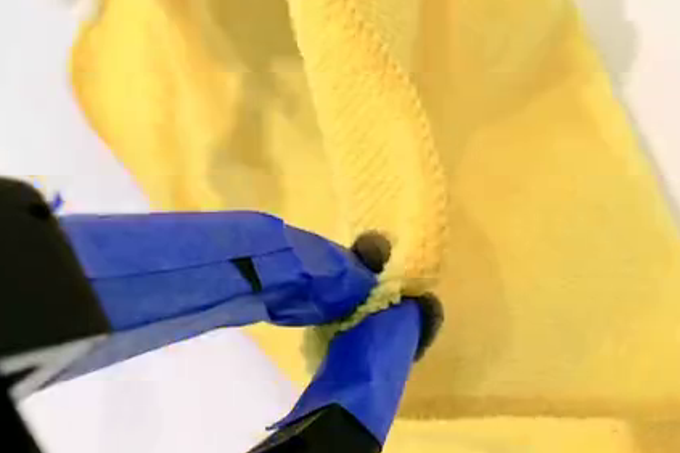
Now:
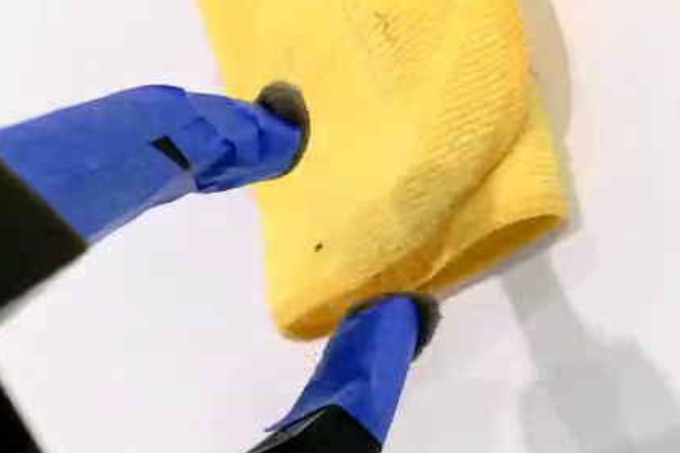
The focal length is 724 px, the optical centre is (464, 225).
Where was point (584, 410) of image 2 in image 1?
out of view
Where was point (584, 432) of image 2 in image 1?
out of view
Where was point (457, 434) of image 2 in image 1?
out of view
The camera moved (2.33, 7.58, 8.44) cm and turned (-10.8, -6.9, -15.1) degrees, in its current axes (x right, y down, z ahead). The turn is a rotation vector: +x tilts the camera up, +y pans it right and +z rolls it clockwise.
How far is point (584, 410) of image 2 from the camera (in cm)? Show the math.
Same point in image 1: out of view, so can't triangulate
Depth by eye: about 18.5 cm
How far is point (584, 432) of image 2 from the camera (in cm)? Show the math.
Same point in image 1: out of view, so can't triangulate
Depth by eye: about 18.5 cm
